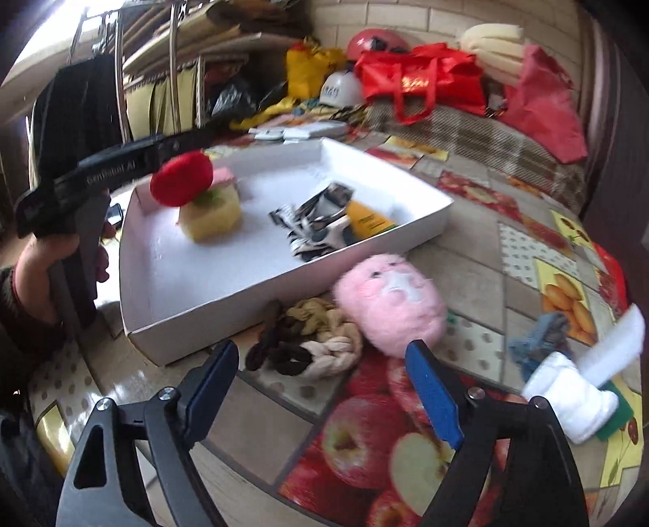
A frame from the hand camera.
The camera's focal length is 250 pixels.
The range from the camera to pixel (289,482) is 9 cm.
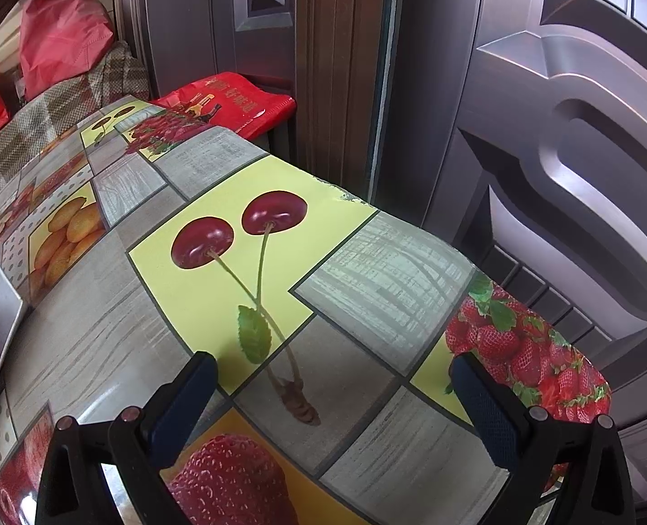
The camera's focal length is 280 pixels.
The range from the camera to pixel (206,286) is 13 cm.
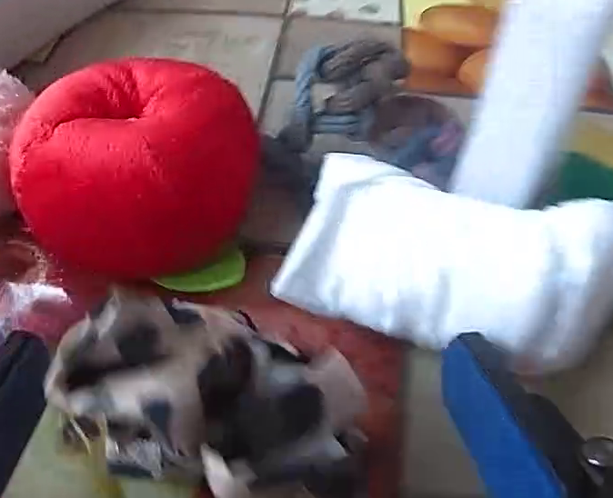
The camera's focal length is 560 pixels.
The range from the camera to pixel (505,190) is 13 cm.
